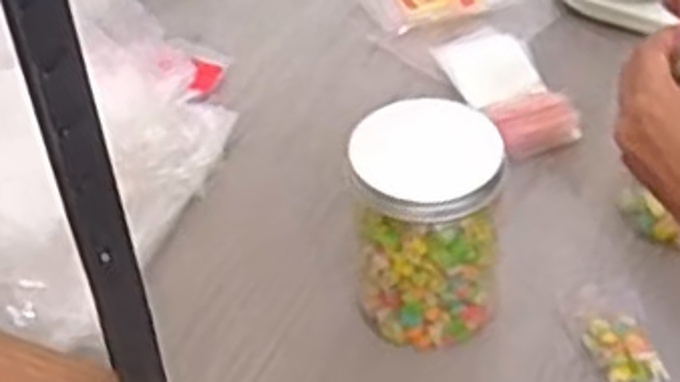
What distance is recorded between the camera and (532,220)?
0.803 meters

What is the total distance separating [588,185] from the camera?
82.8 cm

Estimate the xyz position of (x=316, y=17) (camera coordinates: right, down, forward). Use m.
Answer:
(-0.020, -0.152, 0.994)

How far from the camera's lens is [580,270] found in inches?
29.97

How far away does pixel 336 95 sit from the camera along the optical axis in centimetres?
90.6

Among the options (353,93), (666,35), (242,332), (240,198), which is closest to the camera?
(666,35)

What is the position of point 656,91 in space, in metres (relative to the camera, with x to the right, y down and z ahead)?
(0.170, -0.054, 0.618)

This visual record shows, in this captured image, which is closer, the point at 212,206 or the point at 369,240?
the point at 369,240

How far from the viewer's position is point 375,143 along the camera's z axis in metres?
0.670

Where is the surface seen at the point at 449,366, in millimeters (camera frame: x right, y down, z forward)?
(68, 109, 720)

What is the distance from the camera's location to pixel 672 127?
1.994 feet

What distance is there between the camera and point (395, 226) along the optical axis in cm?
66.4

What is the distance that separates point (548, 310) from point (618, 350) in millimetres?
55

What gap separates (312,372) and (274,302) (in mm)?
61

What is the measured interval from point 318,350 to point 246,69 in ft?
0.966

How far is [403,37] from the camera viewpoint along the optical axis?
3.157 ft

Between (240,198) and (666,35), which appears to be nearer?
(666,35)

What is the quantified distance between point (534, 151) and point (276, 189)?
18.9 centimetres

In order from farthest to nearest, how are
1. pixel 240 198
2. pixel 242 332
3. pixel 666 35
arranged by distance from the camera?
pixel 240 198
pixel 242 332
pixel 666 35

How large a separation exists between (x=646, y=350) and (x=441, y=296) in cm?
13.0

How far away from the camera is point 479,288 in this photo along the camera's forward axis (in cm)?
70.5

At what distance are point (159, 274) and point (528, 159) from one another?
275 mm

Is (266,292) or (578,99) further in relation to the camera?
(578,99)
